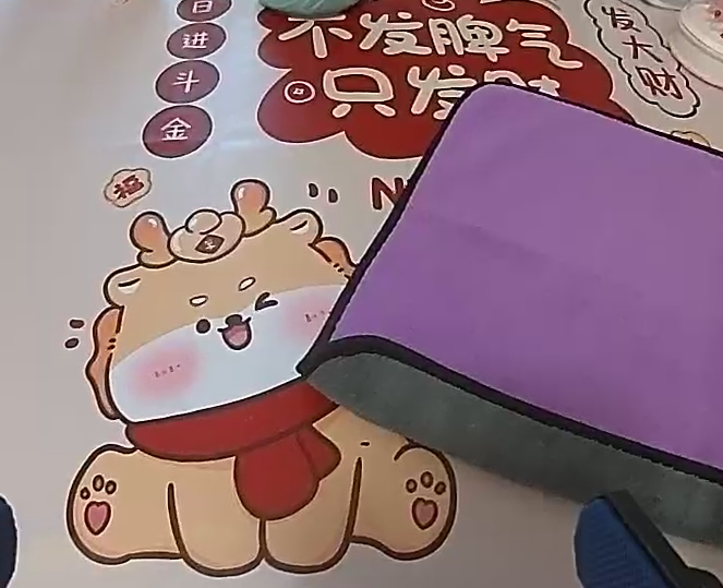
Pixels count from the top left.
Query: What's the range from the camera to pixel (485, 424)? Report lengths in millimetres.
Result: 360
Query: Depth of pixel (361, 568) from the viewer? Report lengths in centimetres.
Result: 32.5
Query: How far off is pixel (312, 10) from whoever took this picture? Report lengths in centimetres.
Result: 60.9
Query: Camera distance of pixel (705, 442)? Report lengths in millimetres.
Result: 370
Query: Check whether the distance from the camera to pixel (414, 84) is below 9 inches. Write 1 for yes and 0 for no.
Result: 0
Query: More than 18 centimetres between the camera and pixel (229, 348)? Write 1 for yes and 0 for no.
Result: 1
